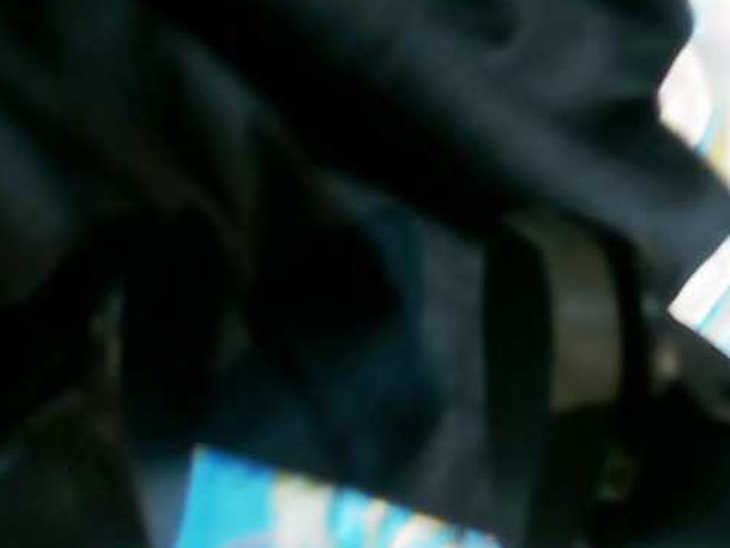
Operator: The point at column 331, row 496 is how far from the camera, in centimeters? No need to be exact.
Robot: roughly 13 centimeters
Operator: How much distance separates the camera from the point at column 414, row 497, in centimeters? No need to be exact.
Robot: roughly 14 centimeters
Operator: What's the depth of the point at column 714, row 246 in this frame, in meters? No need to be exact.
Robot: roughly 0.18 meters
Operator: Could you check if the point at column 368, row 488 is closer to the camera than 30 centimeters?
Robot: yes
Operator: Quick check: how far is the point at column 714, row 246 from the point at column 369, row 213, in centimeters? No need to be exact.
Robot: roughly 10 centimeters
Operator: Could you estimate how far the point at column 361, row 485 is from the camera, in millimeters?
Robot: roughly 134 millimeters
